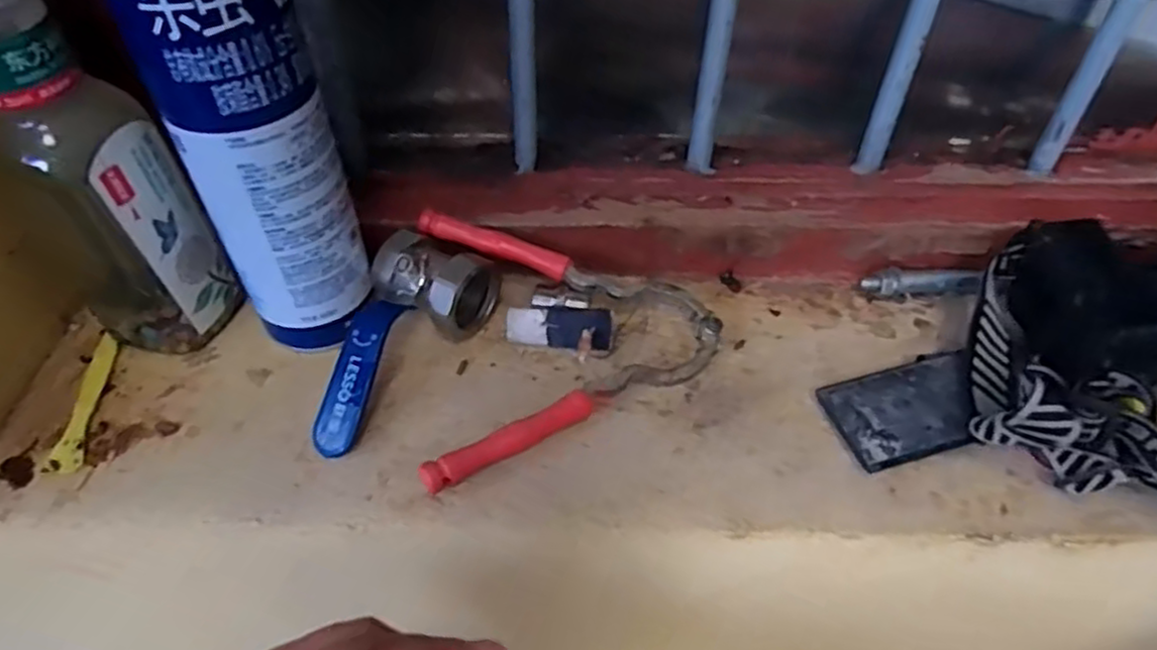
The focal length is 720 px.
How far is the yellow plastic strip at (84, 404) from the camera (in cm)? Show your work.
Opposite edges: (117, 340), (59, 473)
Physical size ≈ 7.5 cm
Size in the image = √((117 - 59)² + (473 - 340)²) = 145 px
Depth = focal length · physical size / size in the image = 720 · 7.5 / 145 = 37.2 cm
